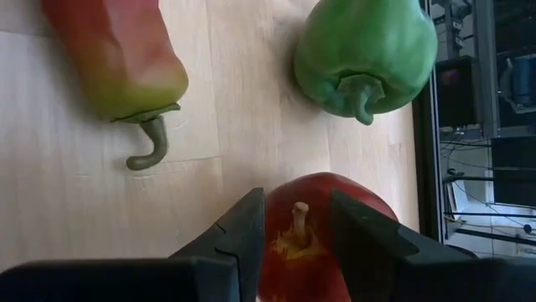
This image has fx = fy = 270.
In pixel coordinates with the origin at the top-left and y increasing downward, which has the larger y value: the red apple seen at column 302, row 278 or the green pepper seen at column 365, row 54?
the red apple
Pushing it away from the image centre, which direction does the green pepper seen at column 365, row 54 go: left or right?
right
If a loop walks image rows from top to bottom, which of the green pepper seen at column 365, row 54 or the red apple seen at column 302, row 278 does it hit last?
the red apple
